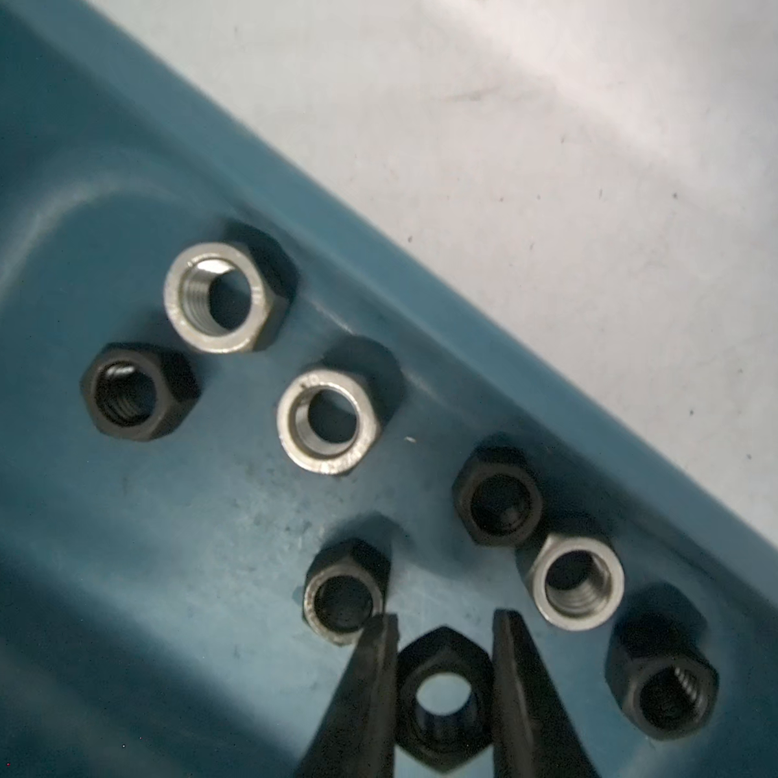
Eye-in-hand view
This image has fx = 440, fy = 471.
Operator: What's the approach-axis offset to the black nut at (139, 387) from the fingertips? In inches, please. Just the number.
Robot: 1.4
Operator: How far are the pincers' tips from the silver nut at (204, 260)? In inches, please. Just the number.
Robot: 3.8
Operator: Must the end effector translate rightward to align with the black nut at (139, 387)? Return a boolean.
Robot: false
